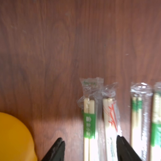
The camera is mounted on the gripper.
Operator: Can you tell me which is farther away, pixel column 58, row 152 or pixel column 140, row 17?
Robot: pixel column 140, row 17
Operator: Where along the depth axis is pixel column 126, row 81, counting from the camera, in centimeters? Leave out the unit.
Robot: 11.5
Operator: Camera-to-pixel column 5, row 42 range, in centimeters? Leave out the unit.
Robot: 12.3
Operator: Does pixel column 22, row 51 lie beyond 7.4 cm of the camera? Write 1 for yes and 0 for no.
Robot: 1
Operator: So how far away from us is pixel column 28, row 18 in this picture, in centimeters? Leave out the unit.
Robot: 11.7
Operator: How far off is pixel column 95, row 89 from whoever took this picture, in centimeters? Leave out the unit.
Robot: 11.9
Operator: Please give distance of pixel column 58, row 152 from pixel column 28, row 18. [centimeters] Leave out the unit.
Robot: 12.2
